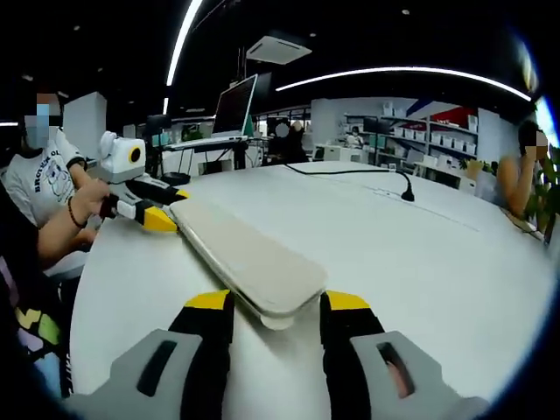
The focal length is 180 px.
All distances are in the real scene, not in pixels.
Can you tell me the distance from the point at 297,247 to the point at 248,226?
0.059 meters

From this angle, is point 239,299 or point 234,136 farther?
point 234,136

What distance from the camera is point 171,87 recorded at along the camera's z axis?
3538 millimetres

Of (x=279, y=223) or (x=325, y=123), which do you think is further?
(x=325, y=123)

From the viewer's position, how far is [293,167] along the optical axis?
2.194ft

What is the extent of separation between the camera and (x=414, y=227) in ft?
0.771

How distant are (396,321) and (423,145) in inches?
194.32

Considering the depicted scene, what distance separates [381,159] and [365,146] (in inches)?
32.14

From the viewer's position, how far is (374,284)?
0.453ft

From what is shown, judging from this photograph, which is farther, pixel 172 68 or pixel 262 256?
pixel 172 68

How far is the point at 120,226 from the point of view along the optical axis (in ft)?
0.733

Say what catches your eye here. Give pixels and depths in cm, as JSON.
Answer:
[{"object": "cutlery case", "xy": [243, 253], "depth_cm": 14.0}, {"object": "tabletop", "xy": [420, 253], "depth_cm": 17.3}]

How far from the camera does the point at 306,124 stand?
556.4 centimetres

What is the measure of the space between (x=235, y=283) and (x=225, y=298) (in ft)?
0.058

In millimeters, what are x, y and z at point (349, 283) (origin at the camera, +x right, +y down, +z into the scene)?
(62, 65, 142)

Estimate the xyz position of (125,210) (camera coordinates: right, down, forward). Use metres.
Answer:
(-0.204, 0.002, 0.185)

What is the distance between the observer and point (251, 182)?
47.7 centimetres

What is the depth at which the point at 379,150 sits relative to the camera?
399.9 centimetres
